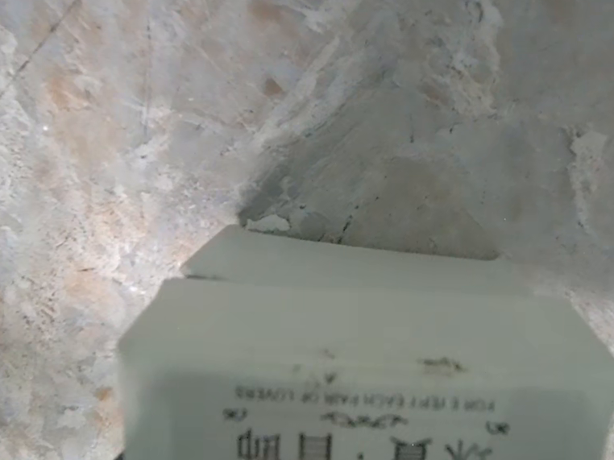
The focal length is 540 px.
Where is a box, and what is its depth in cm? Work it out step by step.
Pixel: (367, 406)
Edges: (125, 444), (605, 441)
Size in pixels = sqrt((605 - 125)^2 + (444 - 441)^2) = 480 px
True size: about 7.3 cm
Depth = focal length * true size / size in pixels = 540 * 7.3 / 480 = 8.2 cm
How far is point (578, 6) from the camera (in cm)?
13.2
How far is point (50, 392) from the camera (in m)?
0.16
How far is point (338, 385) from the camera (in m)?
0.08
